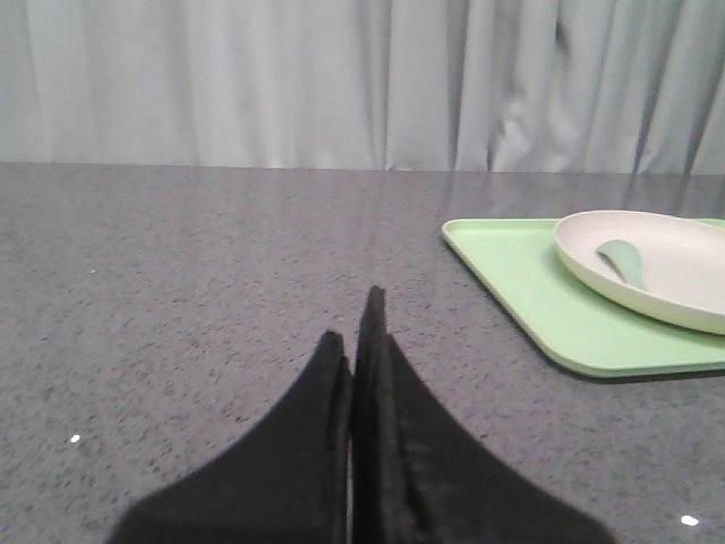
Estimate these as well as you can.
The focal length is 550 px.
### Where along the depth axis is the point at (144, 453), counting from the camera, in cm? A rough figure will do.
28 centimetres.

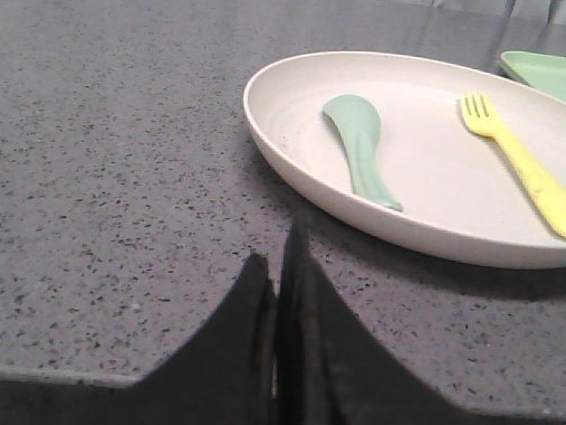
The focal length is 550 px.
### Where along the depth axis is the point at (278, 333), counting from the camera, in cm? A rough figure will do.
11 centimetres.

